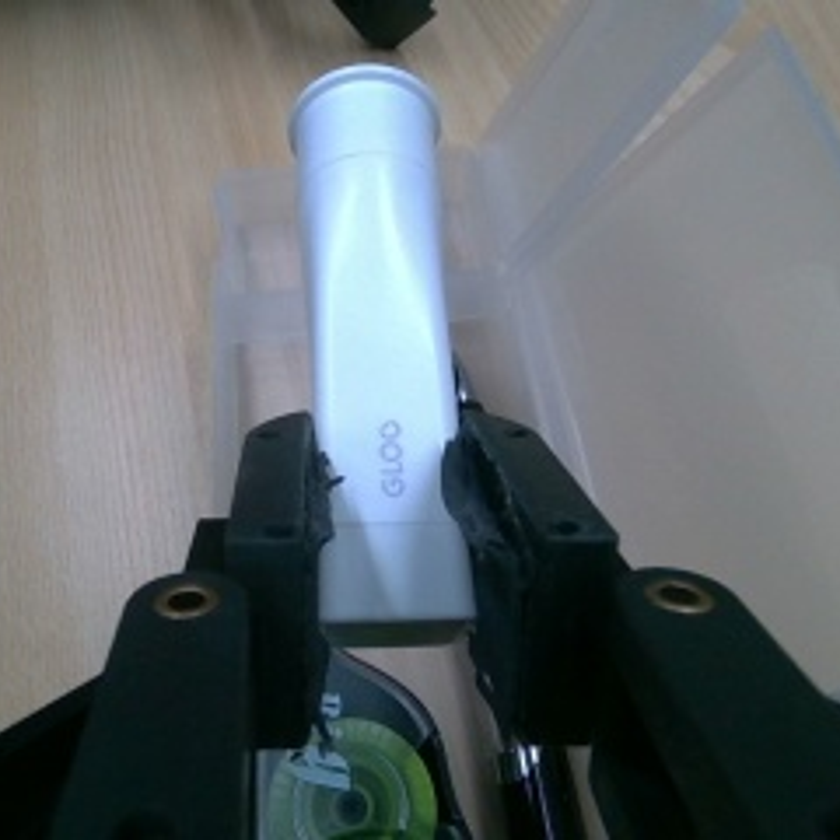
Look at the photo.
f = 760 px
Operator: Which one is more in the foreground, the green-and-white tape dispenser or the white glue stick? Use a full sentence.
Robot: Of the green-and-white tape dispenser and the white glue stick, the shallower in depth is the white glue stick.
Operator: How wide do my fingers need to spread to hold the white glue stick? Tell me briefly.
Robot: For the white glue stick, the width is 2.0 cm.
